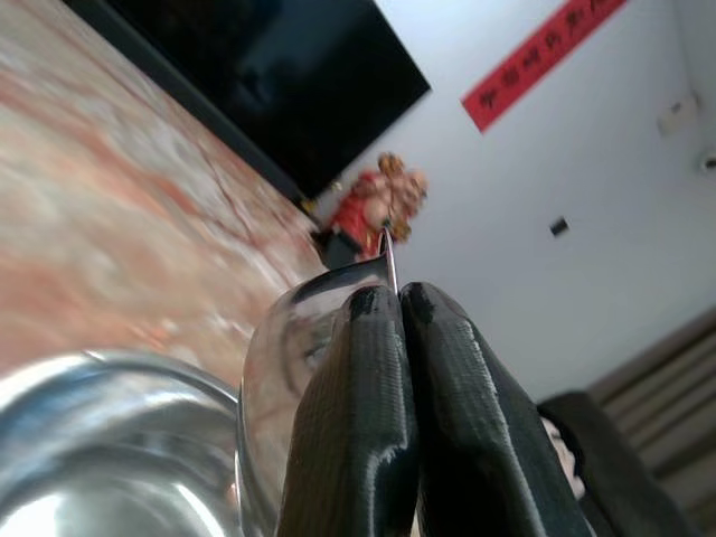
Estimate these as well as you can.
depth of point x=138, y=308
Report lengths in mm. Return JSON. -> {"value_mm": 330}
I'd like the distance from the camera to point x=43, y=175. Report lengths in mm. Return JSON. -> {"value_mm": 352}
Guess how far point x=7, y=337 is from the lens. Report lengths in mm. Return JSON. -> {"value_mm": 212}
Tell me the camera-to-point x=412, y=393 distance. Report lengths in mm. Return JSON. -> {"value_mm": 63}
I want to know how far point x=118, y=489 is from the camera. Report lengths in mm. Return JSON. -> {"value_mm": 193}
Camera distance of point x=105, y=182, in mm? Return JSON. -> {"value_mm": 425}
